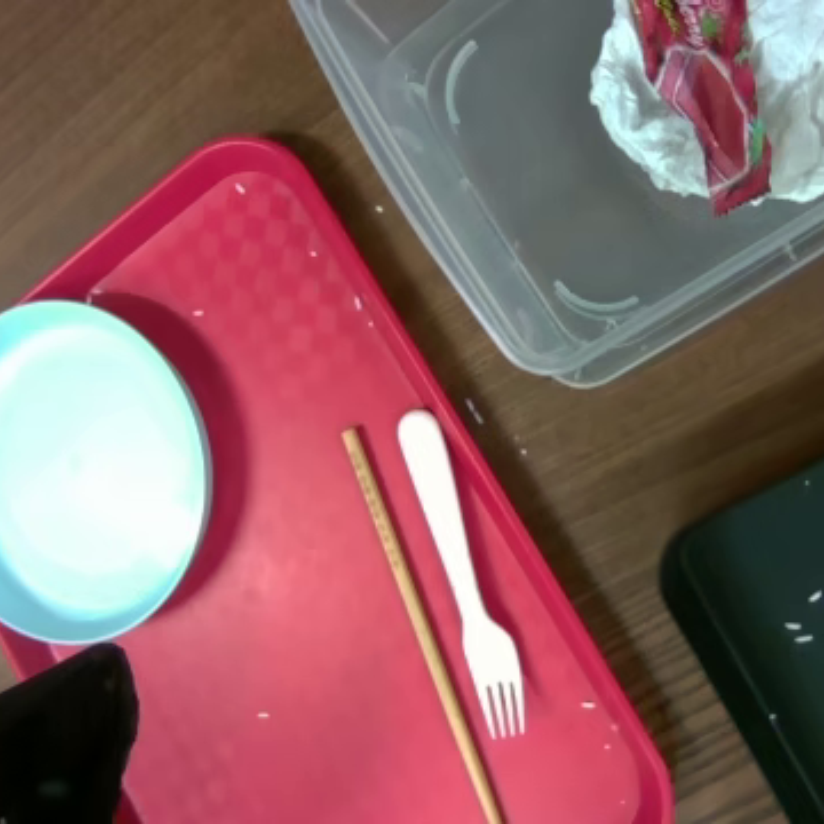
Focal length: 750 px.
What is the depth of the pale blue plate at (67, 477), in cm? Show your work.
Physical size ≈ 18.5 cm
Edge pixels: (65, 303), (65, 642)
Size in the image = 642 − 303 = 339 px
Depth = focal length × physical size / size in the image = 750 × 18.5 / 339 = 40.9 cm
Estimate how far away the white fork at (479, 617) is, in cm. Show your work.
Physical size ≈ 16.4 cm
Edge pixels: (416, 410), (515, 734)
Size in the image = √((515 − 416)² + (734 − 410)²) = 339 px
Depth = focal length × physical size / size in the image = 750 × 16.4 / 339 = 36.3 cm
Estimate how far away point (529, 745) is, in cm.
35.9
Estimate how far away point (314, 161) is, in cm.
38.0
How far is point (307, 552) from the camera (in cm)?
38.4
